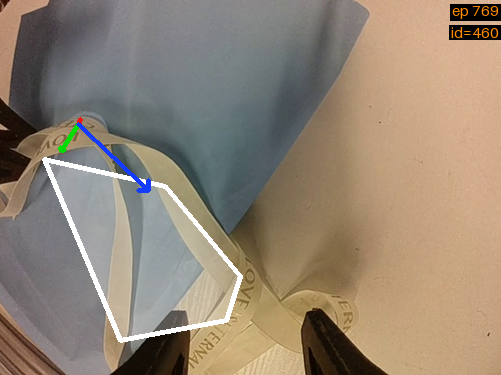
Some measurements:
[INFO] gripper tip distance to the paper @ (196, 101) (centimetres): 12.6
